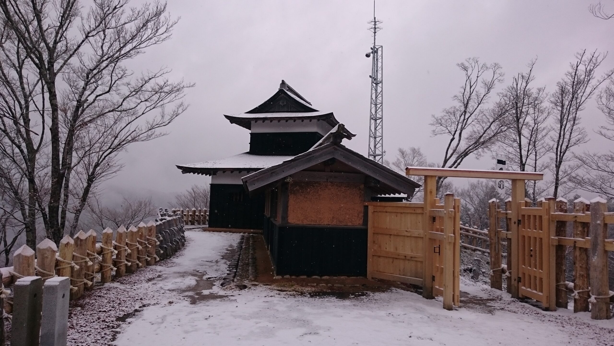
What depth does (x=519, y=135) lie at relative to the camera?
22.9 meters

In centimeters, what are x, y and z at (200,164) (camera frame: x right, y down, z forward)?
(-576, -45, 1953)

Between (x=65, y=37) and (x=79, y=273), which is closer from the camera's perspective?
(x=79, y=273)

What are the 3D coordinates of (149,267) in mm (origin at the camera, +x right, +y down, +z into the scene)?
(-4245, 2524, 9711)

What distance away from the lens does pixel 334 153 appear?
7.91 m

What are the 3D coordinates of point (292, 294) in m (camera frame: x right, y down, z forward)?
(-0.28, 2.40, 7.17)

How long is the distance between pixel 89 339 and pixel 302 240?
477 centimetres

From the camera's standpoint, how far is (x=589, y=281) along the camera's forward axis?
625 cm

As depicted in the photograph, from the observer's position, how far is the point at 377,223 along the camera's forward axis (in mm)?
8508

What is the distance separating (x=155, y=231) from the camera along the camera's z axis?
1020 cm

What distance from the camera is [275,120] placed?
21.0 meters

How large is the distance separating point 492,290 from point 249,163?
1372 centimetres

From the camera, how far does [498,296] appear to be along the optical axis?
7727 mm

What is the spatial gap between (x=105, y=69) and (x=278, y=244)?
11.6 m

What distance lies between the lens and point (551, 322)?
230 inches

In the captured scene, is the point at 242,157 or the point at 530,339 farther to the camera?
the point at 242,157

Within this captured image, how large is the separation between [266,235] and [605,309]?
403 inches

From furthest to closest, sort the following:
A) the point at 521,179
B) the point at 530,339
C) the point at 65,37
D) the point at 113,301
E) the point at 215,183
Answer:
the point at 215,183 > the point at 65,37 > the point at 521,179 > the point at 113,301 > the point at 530,339

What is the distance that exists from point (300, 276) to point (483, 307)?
12.8 ft

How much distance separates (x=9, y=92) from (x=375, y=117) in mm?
22107

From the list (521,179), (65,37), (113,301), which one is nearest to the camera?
(113,301)

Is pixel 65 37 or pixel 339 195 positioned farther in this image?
pixel 65 37

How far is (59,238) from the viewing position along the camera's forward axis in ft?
47.5
